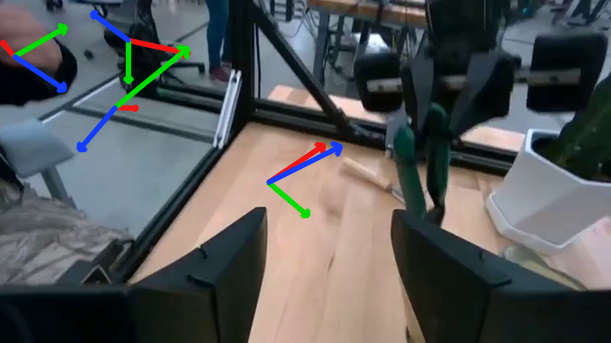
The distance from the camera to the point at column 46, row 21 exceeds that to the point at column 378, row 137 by 2.637 meters.
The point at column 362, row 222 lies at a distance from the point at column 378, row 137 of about 0.212 meters.
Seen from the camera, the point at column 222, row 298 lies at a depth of 0.064 meters.
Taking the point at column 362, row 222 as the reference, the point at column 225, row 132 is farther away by 0.116 meters.
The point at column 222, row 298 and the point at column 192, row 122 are 2.200 meters apart.
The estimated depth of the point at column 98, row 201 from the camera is 1.509 meters.
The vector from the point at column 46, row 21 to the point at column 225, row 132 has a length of 4.001 meters.
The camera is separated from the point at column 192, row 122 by 2.106 meters.
